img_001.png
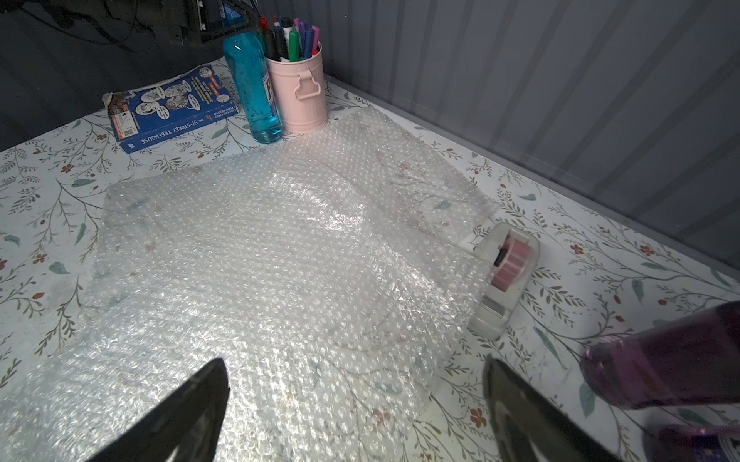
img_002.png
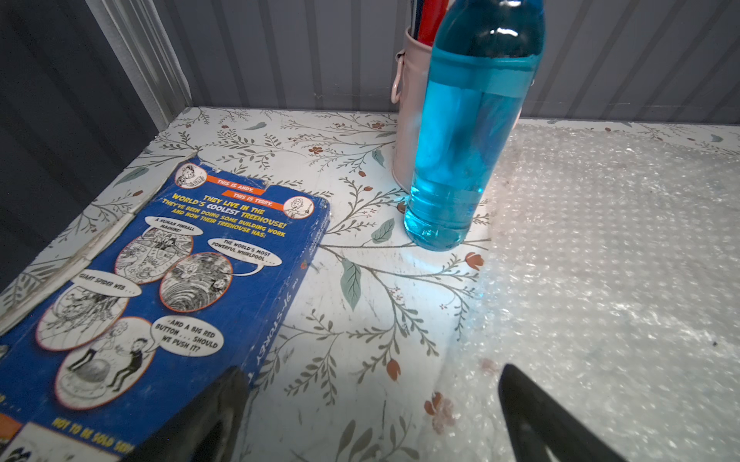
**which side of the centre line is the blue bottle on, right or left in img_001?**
Left

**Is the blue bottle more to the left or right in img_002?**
Right

